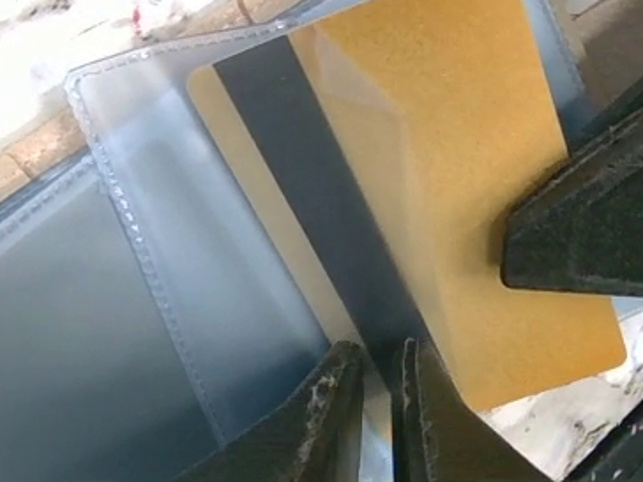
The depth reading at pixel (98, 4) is 12.4 cm.
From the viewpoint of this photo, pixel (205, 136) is 13.1 cm away.
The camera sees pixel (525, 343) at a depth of 14.0 cm.
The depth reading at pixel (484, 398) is 14.4 cm.
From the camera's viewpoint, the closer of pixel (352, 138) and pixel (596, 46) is pixel (352, 138).
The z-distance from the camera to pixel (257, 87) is 13.1 cm.
